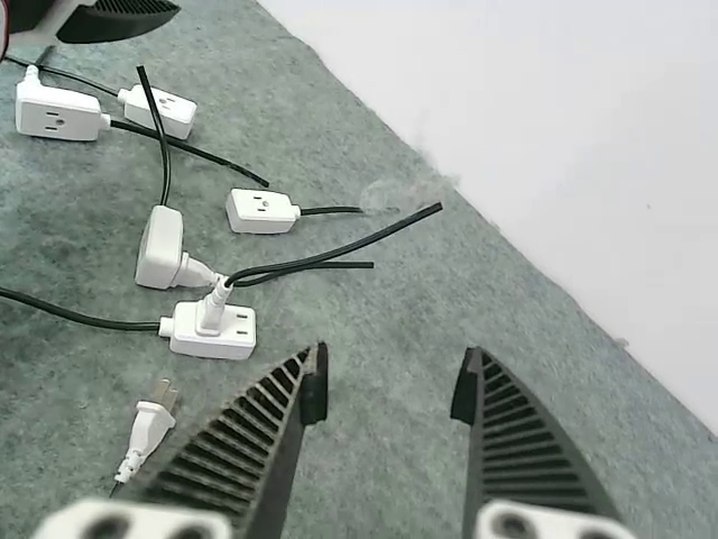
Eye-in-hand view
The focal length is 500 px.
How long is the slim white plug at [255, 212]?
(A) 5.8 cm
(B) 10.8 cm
(A)
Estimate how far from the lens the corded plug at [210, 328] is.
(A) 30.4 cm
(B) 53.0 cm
(A)
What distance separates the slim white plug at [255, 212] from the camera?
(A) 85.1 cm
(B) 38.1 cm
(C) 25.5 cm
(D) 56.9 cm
(B)
